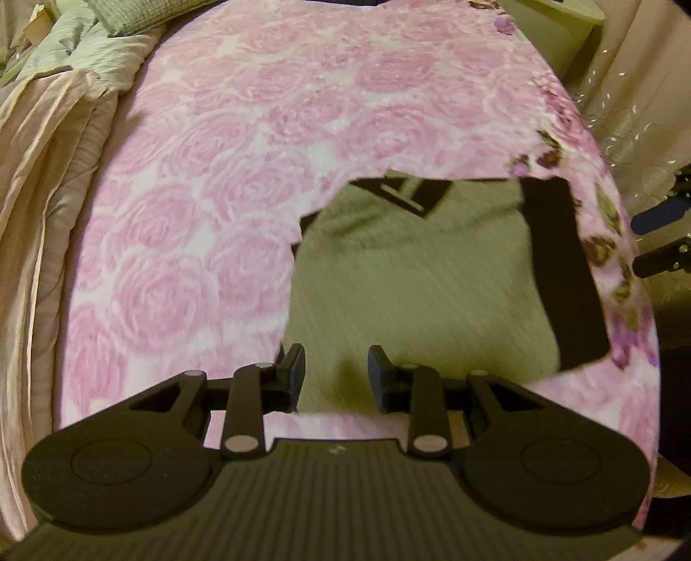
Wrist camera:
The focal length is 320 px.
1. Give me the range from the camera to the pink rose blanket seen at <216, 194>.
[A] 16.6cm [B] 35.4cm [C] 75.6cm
[B]
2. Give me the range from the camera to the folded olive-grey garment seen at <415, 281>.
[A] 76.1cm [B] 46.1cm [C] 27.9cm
[C]
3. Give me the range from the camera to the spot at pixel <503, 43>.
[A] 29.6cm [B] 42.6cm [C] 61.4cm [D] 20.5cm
[B]
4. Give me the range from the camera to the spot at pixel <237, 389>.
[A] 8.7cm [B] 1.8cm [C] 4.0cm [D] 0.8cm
[A]
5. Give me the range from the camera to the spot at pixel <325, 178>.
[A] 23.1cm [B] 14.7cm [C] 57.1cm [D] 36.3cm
[D]
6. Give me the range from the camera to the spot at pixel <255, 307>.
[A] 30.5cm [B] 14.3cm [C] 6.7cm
[A]
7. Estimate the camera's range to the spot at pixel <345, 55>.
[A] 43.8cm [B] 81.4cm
[A]
